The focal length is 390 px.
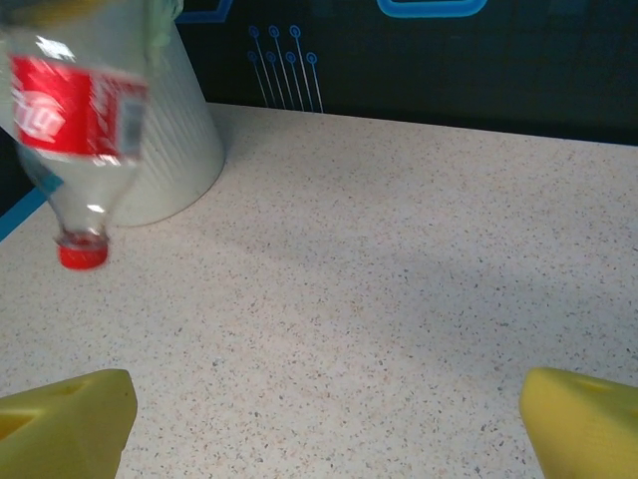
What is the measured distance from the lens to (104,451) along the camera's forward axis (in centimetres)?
8.1

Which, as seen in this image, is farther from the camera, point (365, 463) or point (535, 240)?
point (535, 240)

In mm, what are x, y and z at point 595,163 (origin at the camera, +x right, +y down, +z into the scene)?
(327, -95, 458)

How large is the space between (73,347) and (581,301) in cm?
53.6

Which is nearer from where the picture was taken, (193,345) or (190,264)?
(193,345)

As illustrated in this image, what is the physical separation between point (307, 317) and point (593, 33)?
1.408 feet

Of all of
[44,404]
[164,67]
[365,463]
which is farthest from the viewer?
[164,67]

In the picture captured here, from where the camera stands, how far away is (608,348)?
0.329 meters

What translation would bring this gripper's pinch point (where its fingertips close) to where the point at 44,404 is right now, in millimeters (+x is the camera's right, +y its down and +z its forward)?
(-52, -5, -22)

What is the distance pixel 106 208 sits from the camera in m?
0.247

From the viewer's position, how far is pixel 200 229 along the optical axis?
1.717 feet

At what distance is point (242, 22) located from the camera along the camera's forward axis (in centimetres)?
58.8

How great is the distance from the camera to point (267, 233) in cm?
49.5

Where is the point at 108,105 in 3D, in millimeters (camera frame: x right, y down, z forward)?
(-119, -77, 216)

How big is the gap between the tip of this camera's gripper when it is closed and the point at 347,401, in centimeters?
27.5

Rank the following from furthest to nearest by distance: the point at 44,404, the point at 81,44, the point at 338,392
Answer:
the point at 338,392
the point at 81,44
the point at 44,404

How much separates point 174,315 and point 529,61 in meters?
0.511

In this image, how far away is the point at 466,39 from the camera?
18.55 inches

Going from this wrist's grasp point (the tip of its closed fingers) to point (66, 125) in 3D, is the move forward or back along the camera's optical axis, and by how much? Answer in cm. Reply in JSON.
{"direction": "forward", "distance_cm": 11.6}

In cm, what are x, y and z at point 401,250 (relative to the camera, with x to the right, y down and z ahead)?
(9.0, 0.8, 43.6)

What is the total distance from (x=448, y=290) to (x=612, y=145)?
0.956 feet

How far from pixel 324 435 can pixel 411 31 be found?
0.476 metres

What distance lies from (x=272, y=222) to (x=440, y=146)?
9.83 inches

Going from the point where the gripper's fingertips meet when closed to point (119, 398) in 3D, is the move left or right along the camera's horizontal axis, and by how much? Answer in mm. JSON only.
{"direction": "left", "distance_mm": 47}

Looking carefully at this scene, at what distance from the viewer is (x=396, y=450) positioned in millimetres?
314

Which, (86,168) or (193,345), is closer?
(86,168)

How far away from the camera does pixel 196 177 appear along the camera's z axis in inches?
21.32
